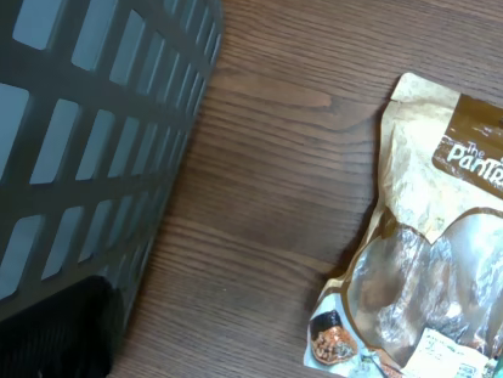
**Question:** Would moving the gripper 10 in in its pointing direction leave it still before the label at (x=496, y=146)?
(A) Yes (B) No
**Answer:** B

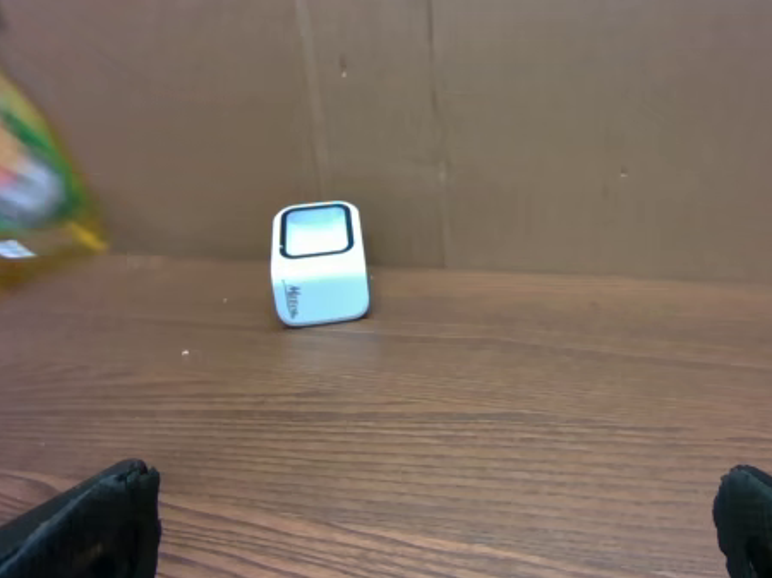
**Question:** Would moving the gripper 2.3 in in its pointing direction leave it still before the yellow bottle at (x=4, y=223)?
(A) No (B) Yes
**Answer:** B

